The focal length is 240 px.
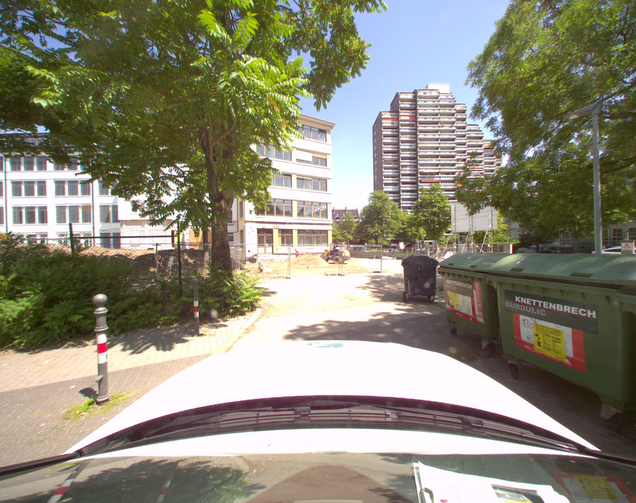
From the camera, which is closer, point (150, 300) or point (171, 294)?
point (150, 300)

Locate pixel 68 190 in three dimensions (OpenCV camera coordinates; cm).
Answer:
(-3933, -903, 3688)

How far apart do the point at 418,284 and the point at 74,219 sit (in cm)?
5101

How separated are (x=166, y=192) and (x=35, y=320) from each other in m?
3.89

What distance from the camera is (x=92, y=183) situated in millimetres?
5573

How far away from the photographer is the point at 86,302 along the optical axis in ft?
14.8

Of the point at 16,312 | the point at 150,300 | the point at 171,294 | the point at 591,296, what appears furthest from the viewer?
the point at 171,294

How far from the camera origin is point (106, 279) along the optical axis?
464 centimetres

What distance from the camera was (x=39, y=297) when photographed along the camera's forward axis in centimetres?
403

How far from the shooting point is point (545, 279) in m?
2.37

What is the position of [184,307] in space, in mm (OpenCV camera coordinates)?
(-3252, 1340, 5592)

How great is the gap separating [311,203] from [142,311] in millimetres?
33555

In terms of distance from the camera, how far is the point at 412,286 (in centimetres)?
720

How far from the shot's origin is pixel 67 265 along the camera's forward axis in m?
4.83

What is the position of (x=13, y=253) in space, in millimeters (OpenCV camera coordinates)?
(-6018, 64, 4629)

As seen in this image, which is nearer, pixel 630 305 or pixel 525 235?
pixel 630 305

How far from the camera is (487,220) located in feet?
83.4

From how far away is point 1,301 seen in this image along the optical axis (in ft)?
13.8

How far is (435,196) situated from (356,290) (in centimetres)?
3123

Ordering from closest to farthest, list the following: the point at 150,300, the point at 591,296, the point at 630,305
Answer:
1. the point at 630,305
2. the point at 591,296
3. the point at 150,300

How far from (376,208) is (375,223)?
2.74 metres

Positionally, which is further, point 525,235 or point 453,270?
point 525,235

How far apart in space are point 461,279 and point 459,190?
29.5 feet
